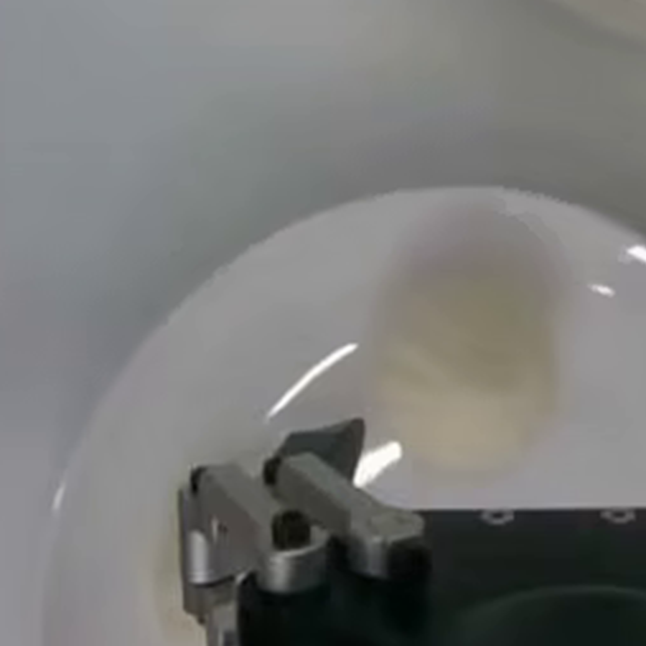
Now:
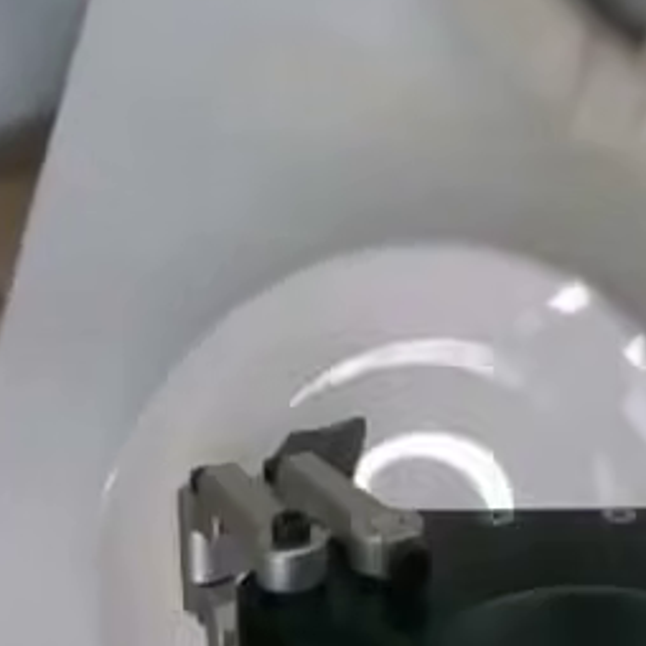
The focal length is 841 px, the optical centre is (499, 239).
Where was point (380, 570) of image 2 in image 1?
on the gripper
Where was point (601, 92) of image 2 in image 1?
out of view
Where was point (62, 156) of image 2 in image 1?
out of view
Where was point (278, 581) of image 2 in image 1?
on the gripper
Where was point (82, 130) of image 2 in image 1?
out of view
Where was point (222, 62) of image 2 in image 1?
out of view
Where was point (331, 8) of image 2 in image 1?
out of view
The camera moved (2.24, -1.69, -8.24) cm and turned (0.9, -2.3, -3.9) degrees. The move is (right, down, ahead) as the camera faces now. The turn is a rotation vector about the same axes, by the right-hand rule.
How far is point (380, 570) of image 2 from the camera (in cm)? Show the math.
Same point in image 1: it moves with the camera, so can't triangulate
Depth ≈ 14.7 cm
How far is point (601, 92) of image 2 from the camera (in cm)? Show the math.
Same point in image 1: out of view, so can't triangulate
Depth ≈ 31.4 cm
